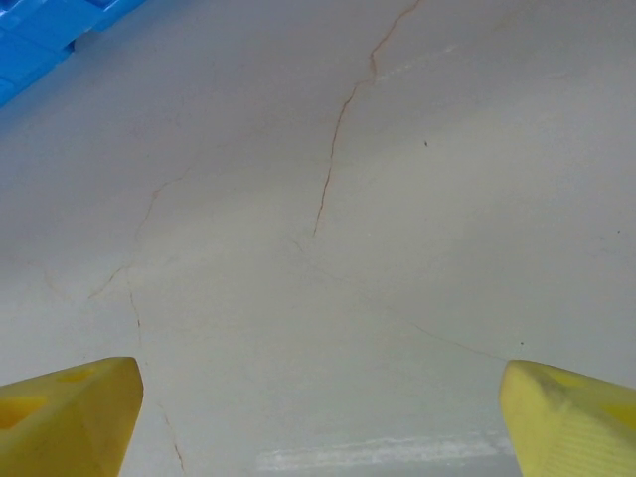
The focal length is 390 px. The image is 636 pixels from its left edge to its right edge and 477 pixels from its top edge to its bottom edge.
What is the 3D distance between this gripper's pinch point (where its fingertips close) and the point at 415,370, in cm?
8.7

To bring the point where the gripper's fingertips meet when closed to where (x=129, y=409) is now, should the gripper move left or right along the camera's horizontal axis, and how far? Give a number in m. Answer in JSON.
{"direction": "left", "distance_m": 0.045}

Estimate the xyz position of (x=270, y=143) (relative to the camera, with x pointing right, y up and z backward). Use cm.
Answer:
(-2.3, 4.8, -19.7)

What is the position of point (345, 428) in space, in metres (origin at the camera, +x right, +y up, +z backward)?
(0.013, -0.087, -0.178)

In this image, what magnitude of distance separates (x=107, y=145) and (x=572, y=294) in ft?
0.848

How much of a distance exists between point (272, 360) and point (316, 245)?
0.061 meters

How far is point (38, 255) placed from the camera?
0.867ft

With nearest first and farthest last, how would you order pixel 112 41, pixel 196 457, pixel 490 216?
1. pixel 490 216
2. pixel 196 457
3. pixel 112 41

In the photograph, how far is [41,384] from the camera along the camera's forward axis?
7.6cm

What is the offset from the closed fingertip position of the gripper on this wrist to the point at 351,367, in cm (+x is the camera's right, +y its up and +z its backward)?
(1.5, -2.5, -8.4)

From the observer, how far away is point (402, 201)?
17.1cm

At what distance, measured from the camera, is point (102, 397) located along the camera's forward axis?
79 mm

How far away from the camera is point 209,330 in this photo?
20.8cm

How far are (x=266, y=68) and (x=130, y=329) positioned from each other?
16.7 cm

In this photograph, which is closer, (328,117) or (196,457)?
(328,117)

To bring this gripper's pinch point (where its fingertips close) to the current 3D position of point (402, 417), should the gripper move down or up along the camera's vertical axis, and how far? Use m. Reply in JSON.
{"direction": "down", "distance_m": 0.044}

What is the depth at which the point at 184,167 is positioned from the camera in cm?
21.8

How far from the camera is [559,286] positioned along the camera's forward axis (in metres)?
0.147

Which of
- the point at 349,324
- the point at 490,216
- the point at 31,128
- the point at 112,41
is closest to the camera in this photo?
the point at 490,216

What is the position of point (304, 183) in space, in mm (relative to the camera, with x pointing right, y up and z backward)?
(-6, 27, -189)

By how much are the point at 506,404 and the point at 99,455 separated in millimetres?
91

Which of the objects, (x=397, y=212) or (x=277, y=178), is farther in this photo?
(x=277, y=178)

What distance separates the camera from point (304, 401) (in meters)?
0.186

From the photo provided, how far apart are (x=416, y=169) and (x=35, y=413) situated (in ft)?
0.494

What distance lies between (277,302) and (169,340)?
0.073 metres

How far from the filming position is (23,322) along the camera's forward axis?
26.8cm
